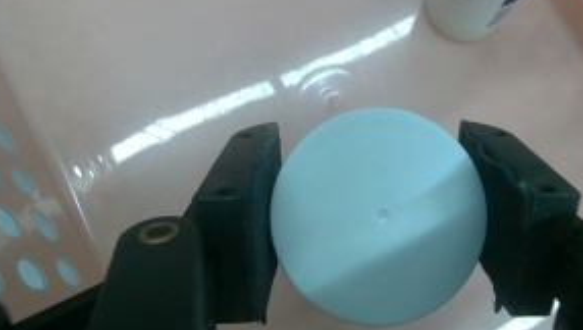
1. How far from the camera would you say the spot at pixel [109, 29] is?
around 17.1 cm
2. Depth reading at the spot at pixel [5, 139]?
around 14.3 cm
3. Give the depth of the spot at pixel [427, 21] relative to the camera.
around 16.8 cm
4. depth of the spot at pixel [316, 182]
around 9.0 cm
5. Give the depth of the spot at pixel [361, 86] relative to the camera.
around 16.3 cm
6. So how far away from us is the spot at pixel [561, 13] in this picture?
around 16.2 cm
